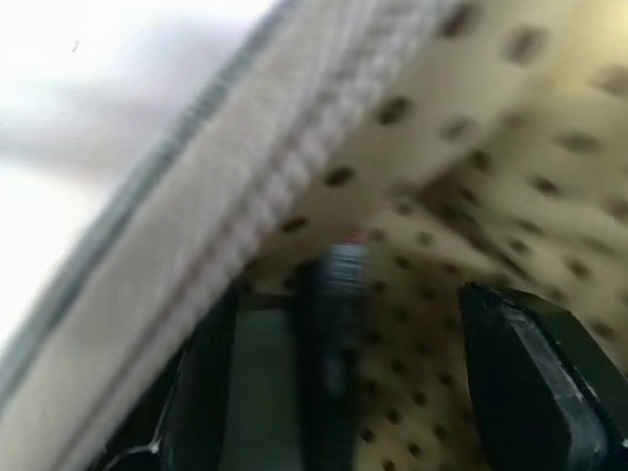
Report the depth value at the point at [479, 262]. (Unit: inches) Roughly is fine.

It's about 4 inches away.

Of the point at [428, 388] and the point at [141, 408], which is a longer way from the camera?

The point at [428, 388], I'd say.

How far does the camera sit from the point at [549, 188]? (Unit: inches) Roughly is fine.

Depth: 3 inches.

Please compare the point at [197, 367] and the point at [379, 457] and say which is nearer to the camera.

The point at [197, 367], by the look of it.

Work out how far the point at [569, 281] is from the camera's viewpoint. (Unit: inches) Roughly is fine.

I'd say 3 inches.

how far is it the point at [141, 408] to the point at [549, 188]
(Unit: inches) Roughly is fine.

Somewhere around 3 inches.

